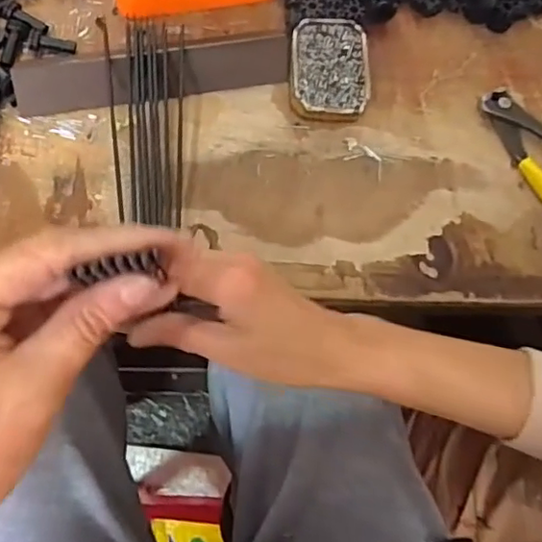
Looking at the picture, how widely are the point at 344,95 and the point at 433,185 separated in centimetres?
9.7

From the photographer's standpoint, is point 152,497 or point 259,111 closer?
point 259,111

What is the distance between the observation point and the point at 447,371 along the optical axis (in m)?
0.37

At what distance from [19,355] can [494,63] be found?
0.45 meters

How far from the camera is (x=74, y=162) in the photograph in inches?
17.02

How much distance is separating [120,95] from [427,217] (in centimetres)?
25.2

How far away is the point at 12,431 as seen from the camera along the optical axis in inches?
8.31

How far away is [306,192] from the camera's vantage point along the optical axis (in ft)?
1.50

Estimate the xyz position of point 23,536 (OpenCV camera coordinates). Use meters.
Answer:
(-0.181, 0.188, 0.450)

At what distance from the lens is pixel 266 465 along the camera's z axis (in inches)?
20.15

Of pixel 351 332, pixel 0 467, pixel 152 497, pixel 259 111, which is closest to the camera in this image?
pixel 0 467

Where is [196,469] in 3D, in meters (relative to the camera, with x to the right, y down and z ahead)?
(-0.132, 0.324, 1.069)

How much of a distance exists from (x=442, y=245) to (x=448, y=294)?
3.6 cm

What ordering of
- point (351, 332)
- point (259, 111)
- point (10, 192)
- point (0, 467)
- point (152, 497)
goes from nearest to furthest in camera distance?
point (0, 467) < point (351, 332) < point (10, 192) < point (259, 111) < point (152, 497)

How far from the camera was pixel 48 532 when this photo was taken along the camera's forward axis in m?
0.46

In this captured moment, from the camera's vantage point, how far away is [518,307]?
1.477ft

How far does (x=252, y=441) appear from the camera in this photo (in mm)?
515

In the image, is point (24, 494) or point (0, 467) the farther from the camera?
point (24, 494)

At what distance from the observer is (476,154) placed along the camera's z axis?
0.48 meters

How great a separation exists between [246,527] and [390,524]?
0.386 feet

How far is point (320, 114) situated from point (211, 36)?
0.386 ft

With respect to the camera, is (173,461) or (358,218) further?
(173,461)

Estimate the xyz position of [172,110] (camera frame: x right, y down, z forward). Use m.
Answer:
(-0.075, -0.122, 0.433)
